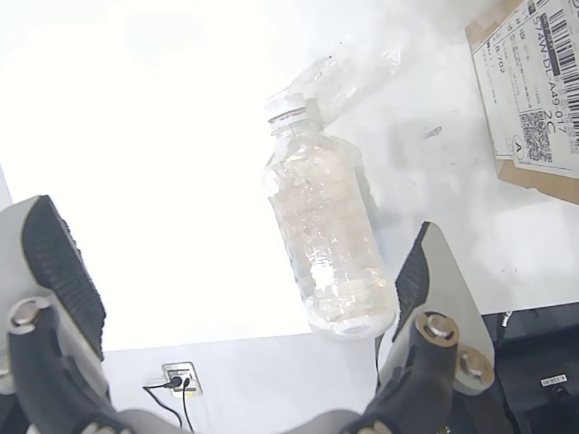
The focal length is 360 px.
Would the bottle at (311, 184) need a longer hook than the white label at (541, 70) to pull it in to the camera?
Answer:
yes
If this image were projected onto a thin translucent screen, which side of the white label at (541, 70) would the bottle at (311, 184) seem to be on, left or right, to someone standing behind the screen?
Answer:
right
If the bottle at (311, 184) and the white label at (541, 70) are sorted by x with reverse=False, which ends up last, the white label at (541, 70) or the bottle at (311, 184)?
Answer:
the white label
